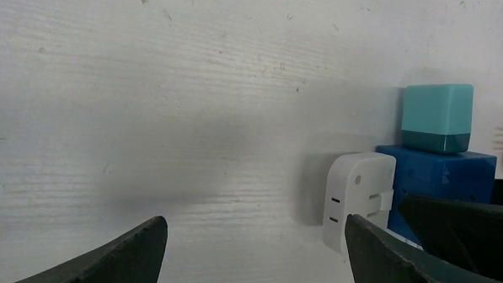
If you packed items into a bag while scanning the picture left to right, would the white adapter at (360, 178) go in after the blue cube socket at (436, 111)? No.
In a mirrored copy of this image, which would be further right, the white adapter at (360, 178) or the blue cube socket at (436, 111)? The white adapter.
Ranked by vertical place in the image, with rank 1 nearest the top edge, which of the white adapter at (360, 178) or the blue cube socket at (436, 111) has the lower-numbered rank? The blue cube socket.
